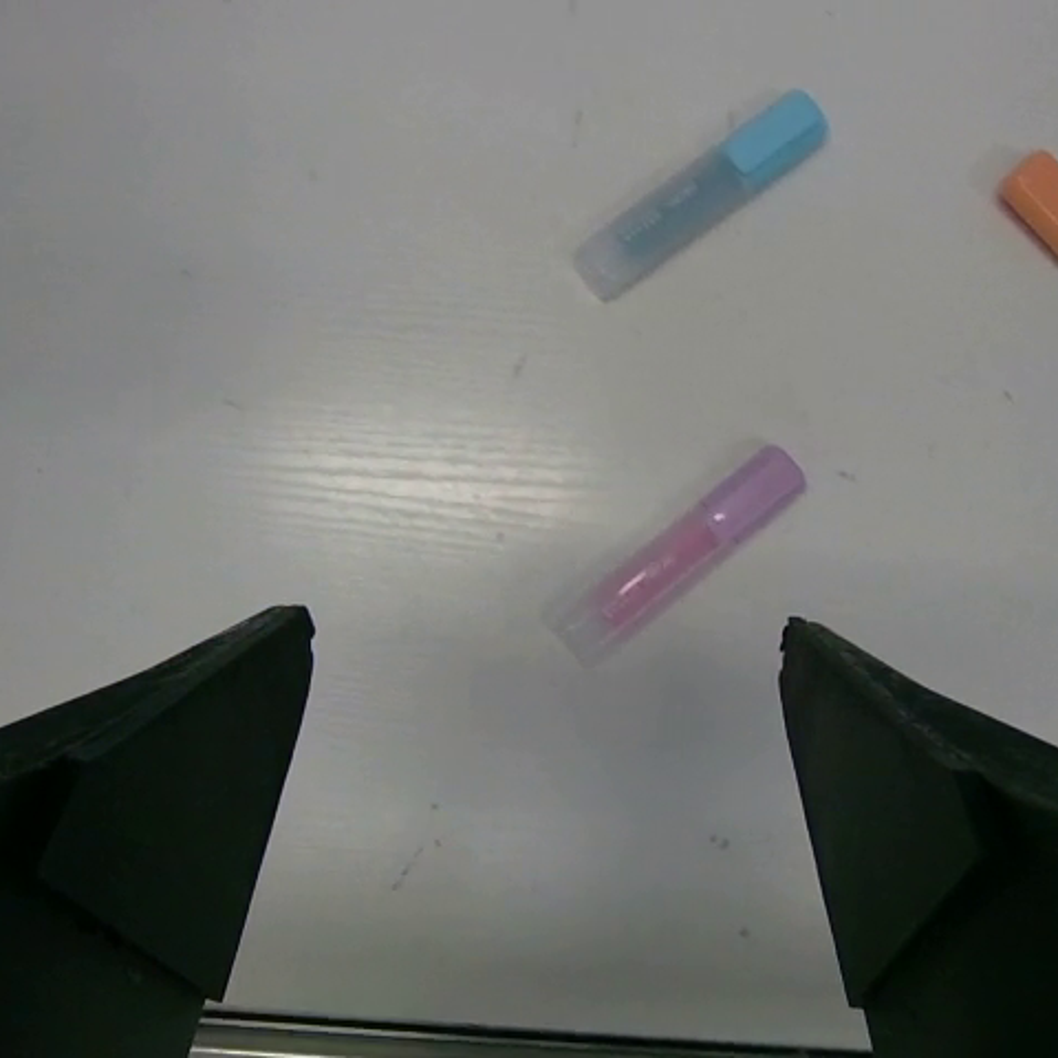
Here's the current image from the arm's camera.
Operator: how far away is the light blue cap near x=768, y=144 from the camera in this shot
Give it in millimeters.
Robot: 344 mm
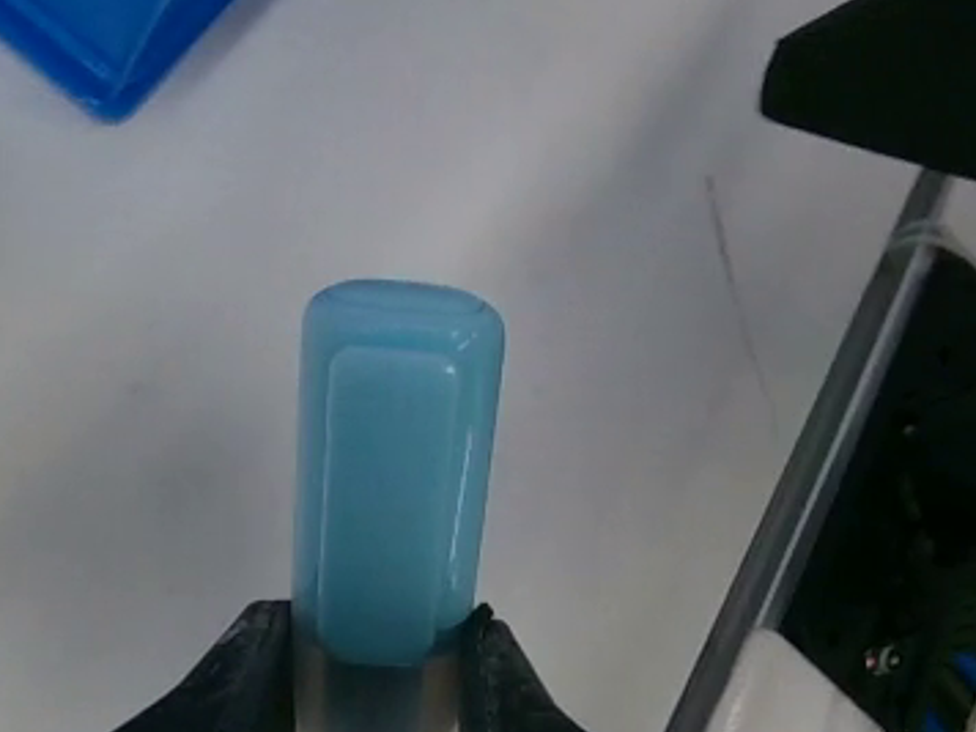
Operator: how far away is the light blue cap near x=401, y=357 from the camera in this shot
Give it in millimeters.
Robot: 119 mm
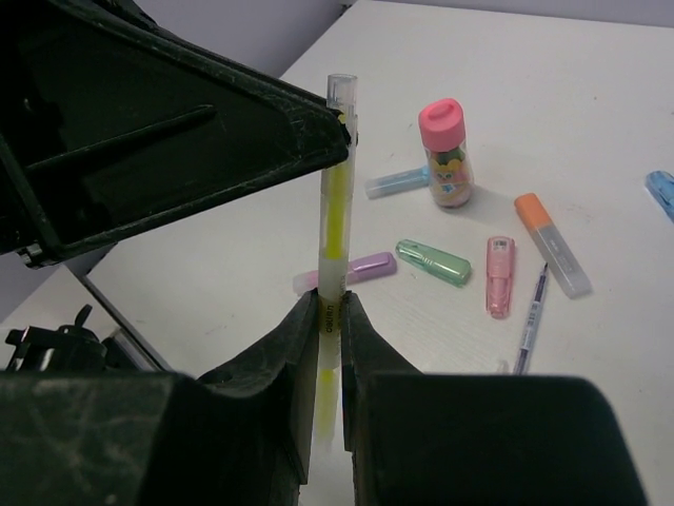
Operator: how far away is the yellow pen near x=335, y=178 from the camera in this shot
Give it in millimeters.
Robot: 122 mm
